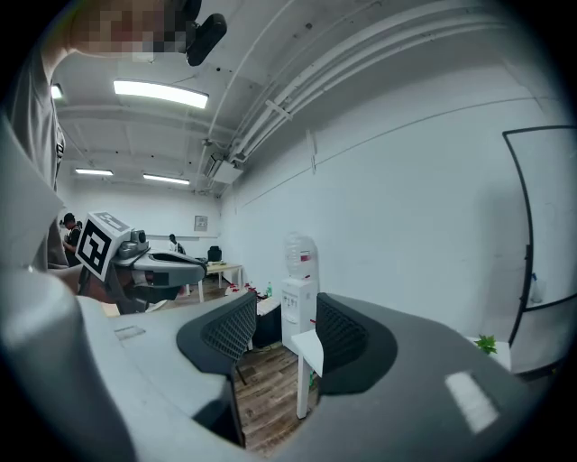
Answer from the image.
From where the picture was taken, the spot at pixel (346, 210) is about 3.9 feet away.
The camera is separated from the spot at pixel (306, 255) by 4.5 feet.
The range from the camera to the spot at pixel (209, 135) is 5.6 feet.
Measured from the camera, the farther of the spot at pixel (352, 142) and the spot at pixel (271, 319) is the spot at pixel (271, 319).
